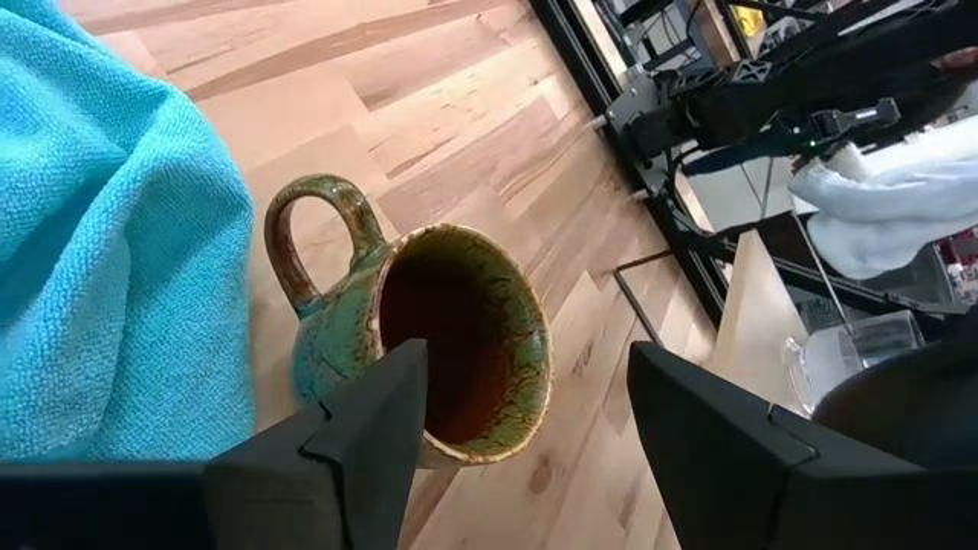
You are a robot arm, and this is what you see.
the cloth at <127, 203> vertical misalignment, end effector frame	up: 1.8 cm
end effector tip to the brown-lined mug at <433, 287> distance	15.2 cm
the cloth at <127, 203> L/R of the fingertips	left
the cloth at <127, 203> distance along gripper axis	9.3 cm
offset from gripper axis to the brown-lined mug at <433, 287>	left: 4.1 cm and down: 3.6 cm
